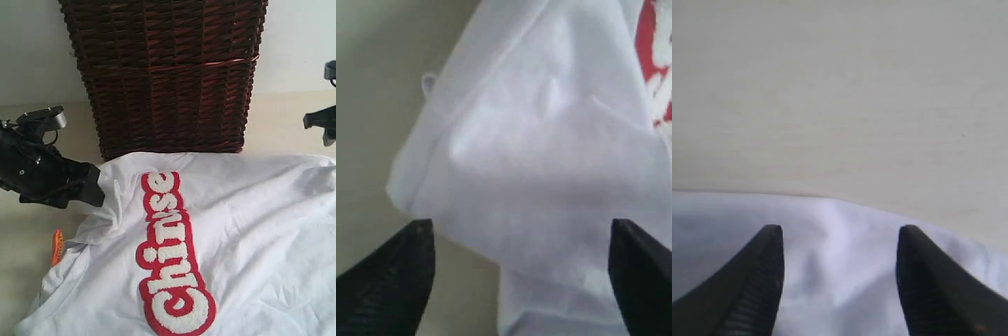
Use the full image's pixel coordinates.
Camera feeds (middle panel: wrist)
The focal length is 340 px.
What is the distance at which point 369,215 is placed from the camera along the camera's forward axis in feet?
0.52

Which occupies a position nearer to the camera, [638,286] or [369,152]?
[638,286]

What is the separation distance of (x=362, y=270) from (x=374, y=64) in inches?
4.11

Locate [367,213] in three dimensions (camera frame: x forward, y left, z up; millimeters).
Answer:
(157, 60, -20)

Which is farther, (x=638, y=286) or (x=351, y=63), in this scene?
(x=351, y=63)

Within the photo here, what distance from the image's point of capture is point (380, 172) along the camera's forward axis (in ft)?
0.52

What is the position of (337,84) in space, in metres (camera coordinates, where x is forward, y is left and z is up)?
(0.154, 0.072, 0.036)

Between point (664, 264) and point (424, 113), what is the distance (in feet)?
0.39

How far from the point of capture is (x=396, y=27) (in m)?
0.16

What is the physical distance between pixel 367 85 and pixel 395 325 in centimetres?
10.7

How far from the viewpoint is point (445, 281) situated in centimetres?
16.8

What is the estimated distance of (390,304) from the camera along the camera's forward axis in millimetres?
86

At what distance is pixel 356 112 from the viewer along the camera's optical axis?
0.512 ft

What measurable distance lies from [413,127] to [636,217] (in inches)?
4.56

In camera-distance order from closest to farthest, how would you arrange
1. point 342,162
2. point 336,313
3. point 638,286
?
point 336,313 < point 638,286 < point 342,162

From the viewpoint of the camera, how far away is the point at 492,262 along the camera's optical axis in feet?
0.57

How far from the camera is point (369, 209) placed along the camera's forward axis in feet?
0.52
